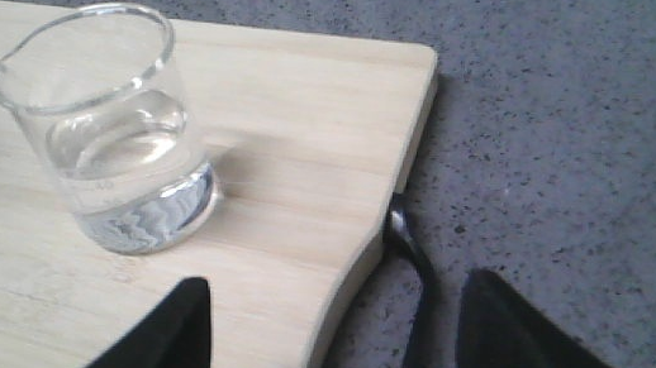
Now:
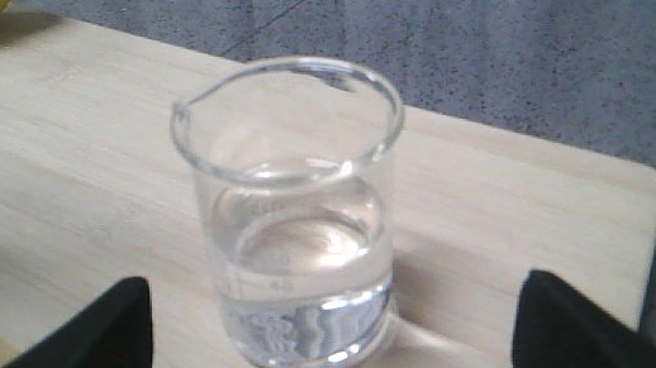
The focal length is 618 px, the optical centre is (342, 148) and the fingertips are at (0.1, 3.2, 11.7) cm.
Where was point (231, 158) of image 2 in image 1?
[50, 97]
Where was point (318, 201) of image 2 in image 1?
[134, 117]
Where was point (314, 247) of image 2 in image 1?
[136, 151]
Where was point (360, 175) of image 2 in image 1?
[153, 87]
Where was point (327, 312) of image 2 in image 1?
[164, 200]
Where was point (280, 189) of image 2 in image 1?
[92, 111]
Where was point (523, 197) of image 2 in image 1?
[325, 87]
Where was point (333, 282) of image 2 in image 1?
[151, 174]
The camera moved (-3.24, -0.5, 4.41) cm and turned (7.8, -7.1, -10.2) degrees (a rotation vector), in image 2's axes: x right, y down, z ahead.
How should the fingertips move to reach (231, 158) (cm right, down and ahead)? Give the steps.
Match in image 1: (50, 97)
Lens distortion: small
Corrected for the turn = (50, 97) rotated by (-7.8, 7.1, 10.2) degrees = (146, 140)
Shift in x = 146 − 231 = -85 px
Pixels from centre = 146 − 342 = -196 px
Depth = (focal length × move right − pixels from centre × move ahead) ÷ shift = (618 × (-3.24) − (-196) × 4.41) ÷ (-85) = (-2002.32 − (-864.36)) ÷ (-85) = -1137.96 ÷ (-85) = 13.4 cm
Right of the camera = (x − centre x) × depth ÷ focal length = (231 − 342) × 13.4 ÷ 618 = -2.4 cm
Down from the camera = (y − centre y) × depth ÷ focal length = (158 − 148) × 13.4 ÷ 618 = 0.2 cm
Offset = (right, down, depth) − fingertips = (-2.4, 0.2, 13.4) − (0.1, 3.2, 11.7) = (-2.5, -3.0, 1.7) cm
Between the fingers? no
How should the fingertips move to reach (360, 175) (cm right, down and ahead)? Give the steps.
Match in image 1: (153, 87)
Lens distortion: small
Corrected for the turn = (153, 87) rotated by (-7.8, 7.1, 10.2) degrees = (241, 147)
Shift in x = 241 − 360 = -119 px
Pixels from centre = 241 − 342 = -101 px
Depth = (focal length × move right − pixels from centre × move ahead) ÷ shift = (618 × (-3.24) − (-101) × 4.41) ÷ (-119) = (-2002.32 − (-445.41)) ÷ (-119) = -1556.91 ÷ (-119) = 13.1 cm
Right of the camera = (x − centre x) × depth ÷ focal length = (360 − 342) × 13.1 ÷ 618 = 0.4 cm
Down from the camera = (y − centre y) × depth ÷ focal length = (175 − 148) × 13.1 ÷ 618 = 0.6 cm
Offset = (right, down, depth) − fingertips = (0.4, 0.6, 13.1) − (0.1, 3.2, 11.7) = (0.3, -2.6, 1.4) cm
Between the fingers? no
